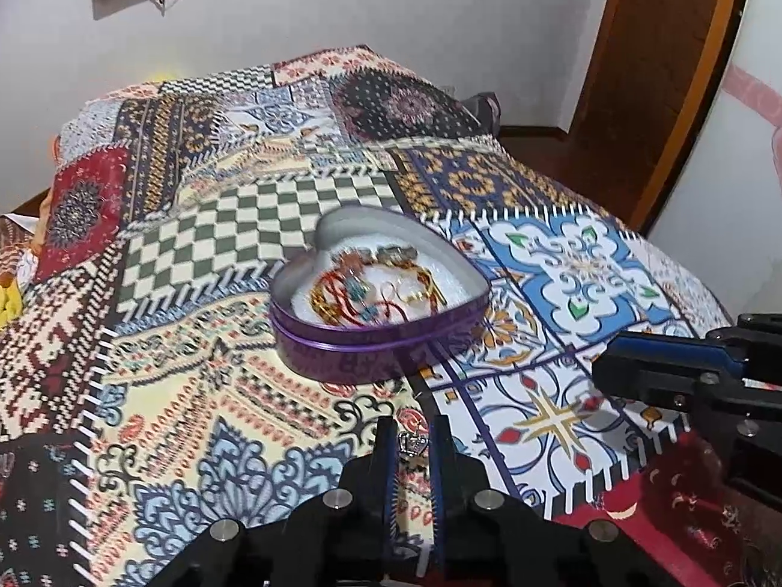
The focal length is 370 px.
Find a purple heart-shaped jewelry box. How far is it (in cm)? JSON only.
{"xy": [325, 352], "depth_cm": 14.4}
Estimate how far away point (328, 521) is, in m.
0.073
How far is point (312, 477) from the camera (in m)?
0.128
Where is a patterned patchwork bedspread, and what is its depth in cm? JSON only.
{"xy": [136, 412], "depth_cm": 13.9}
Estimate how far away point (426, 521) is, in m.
0.123
